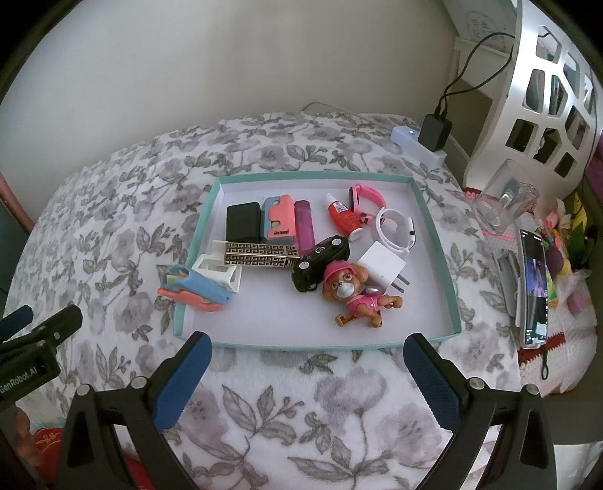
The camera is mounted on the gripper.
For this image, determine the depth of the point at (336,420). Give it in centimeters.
18.0 cm
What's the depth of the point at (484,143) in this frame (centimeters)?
26.2 cm
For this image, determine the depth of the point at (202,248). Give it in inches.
10.5 in
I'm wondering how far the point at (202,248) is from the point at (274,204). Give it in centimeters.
10.7 cm
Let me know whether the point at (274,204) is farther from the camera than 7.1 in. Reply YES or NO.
YES
